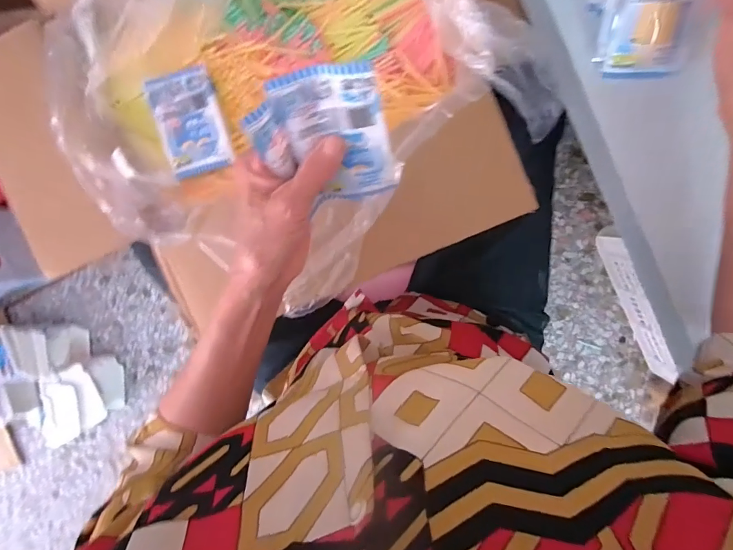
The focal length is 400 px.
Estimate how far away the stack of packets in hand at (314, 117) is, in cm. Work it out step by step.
Opposite edges: (243, 130), (388, 130)
Physical span ~ 9.8 cm
Span in the image = 388 - 243 = 145 px
Distance from the camera = focal length * physical span / span in the image = 400 * 9.8 / 145 = 27.0 cm
